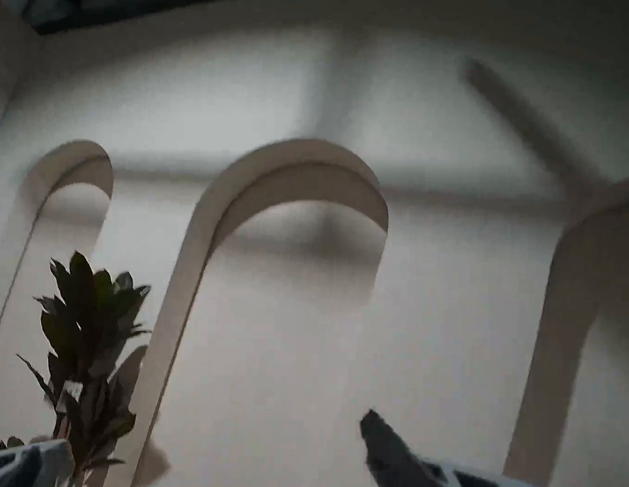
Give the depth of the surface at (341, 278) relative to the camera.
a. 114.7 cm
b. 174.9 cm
b
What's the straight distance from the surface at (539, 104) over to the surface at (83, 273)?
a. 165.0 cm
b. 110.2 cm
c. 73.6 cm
a
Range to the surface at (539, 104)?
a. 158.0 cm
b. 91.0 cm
a
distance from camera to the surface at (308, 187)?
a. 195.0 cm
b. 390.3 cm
a
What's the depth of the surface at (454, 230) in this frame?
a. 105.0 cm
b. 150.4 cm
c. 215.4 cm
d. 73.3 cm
b
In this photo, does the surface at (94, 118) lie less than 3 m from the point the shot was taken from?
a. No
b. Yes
b
